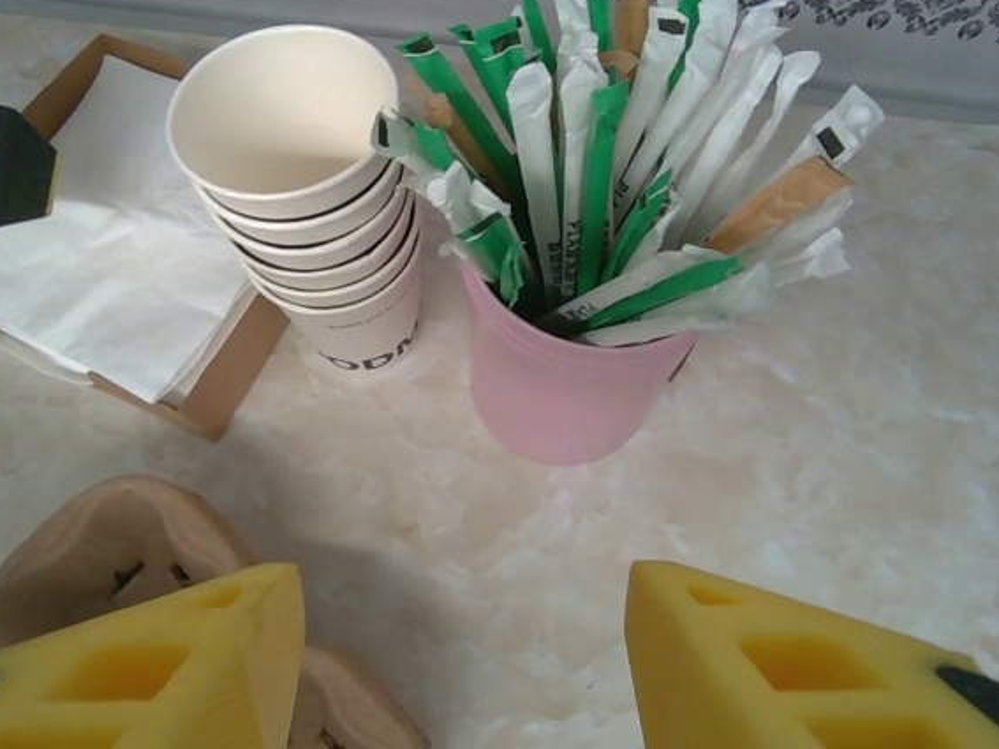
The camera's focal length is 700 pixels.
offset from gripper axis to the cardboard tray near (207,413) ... Left by 14cm, then down by 13cm.
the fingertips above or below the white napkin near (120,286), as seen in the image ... Below.
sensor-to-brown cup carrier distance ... 33cm.
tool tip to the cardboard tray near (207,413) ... 32cm.
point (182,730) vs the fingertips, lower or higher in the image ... Lower.
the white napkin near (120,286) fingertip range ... 37cm.
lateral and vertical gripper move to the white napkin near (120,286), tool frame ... Left by 19cm, then down by 8cm.
